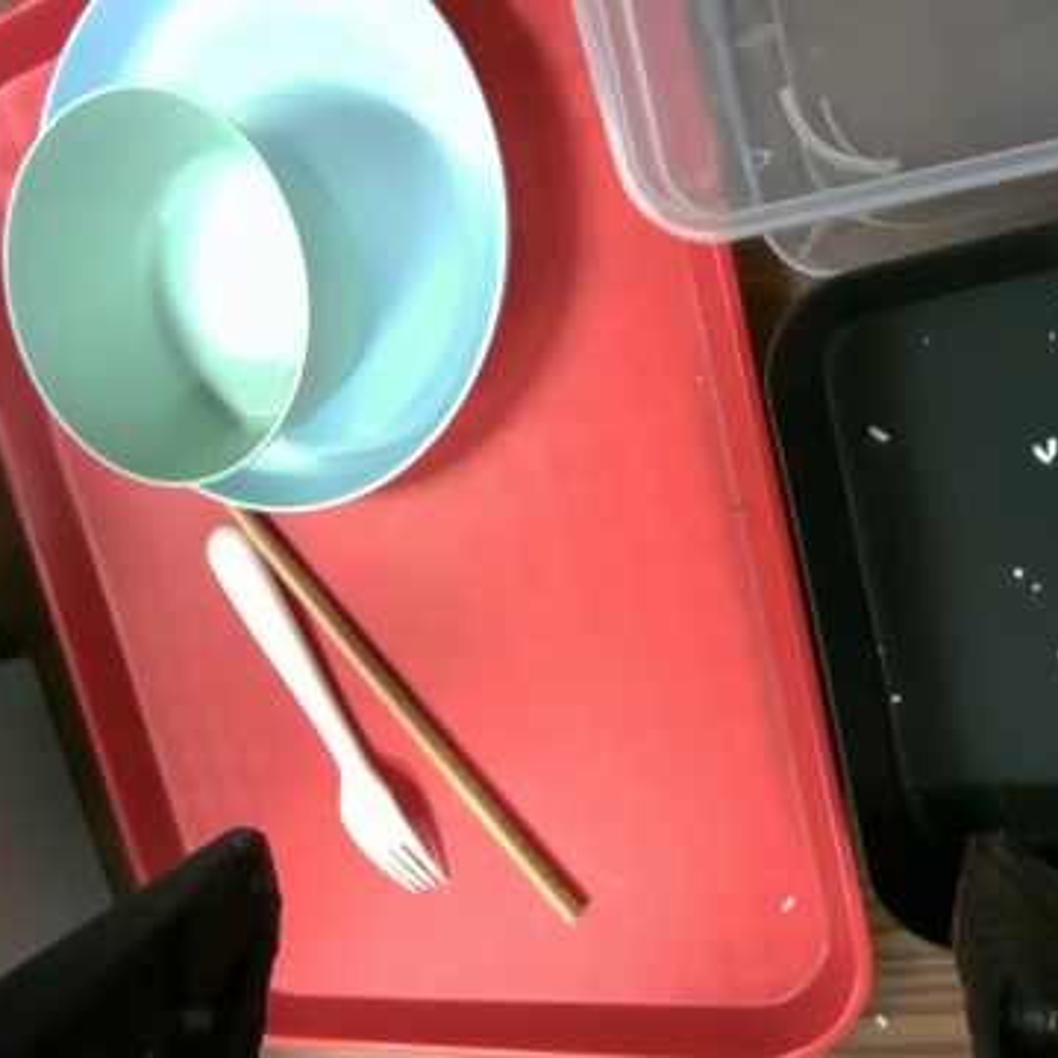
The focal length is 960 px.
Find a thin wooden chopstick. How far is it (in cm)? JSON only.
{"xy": [286, 568], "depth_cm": 34.8}
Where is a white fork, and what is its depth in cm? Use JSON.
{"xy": [383, 836], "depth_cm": 35.5}
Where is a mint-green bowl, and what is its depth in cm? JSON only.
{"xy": [157, 274], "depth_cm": 33.8}
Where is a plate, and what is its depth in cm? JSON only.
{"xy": [339, 74], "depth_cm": 30.0}
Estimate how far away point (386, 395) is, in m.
0.320
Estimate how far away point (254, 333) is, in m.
0.334
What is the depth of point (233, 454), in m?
0.319
